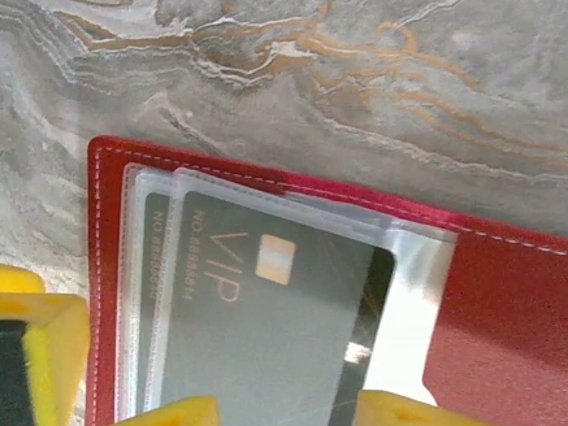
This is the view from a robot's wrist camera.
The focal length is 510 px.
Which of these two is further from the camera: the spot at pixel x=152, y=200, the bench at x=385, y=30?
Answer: the spot at pixel x=152, y=200
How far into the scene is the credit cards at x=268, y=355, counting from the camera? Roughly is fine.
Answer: 134 mm
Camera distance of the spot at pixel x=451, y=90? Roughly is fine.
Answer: 110 mm
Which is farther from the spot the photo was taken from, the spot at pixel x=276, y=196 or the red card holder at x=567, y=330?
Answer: the spot at pixel x=276, y=196
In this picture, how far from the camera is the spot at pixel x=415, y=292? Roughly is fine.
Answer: 117 mm
